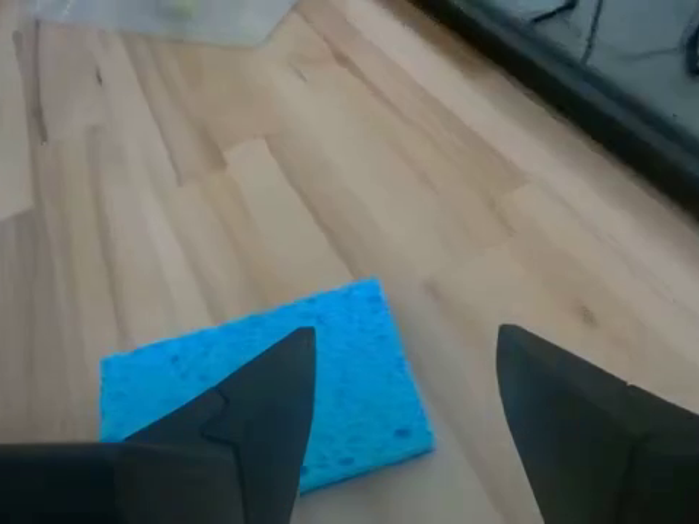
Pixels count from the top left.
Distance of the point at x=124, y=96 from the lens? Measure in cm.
Around 29.3 centimeters.

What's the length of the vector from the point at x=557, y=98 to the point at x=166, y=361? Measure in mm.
Looks like 215 millimeters.

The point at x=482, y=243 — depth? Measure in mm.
Around 195 millimeters.

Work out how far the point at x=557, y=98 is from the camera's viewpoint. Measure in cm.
The camera is 23.2 centimeters from the point at x=557, y=98.

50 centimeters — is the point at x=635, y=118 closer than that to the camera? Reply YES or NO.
YES

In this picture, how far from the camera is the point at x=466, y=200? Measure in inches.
8.3 inches from the camera.

